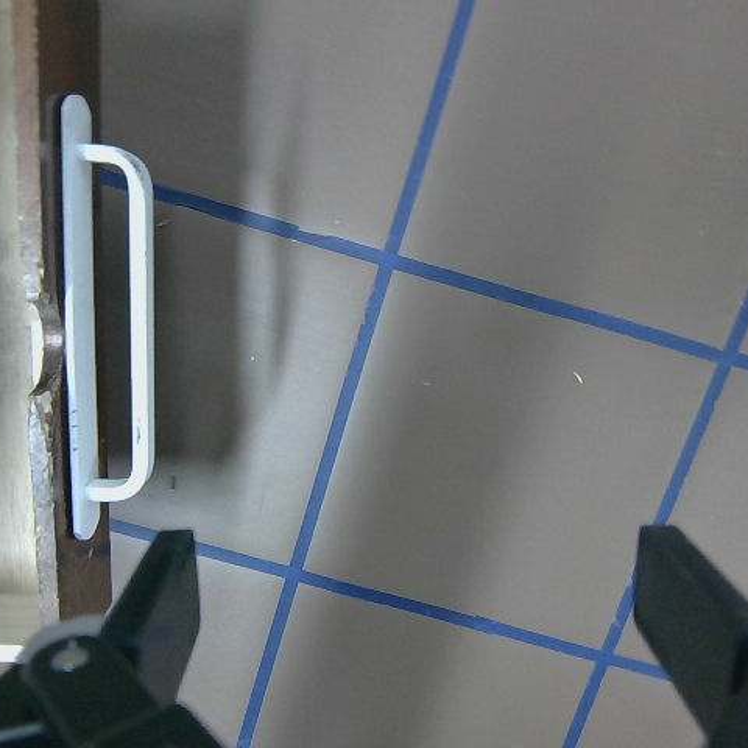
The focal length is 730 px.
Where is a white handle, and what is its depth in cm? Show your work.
Pixel: (91, 490)
Edge pixels: (106, 145), (112, 500)
Span in the image = √((112 - 106)² + (500 - 145)²) = 355 px
Real span ≈ 16.3 cm
Depth = focal length · real span / span in the image = 730 · 16.3 / 355 = 33.5 cm
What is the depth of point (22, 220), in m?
0.31
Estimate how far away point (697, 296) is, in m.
0.48
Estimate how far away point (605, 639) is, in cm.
53.6
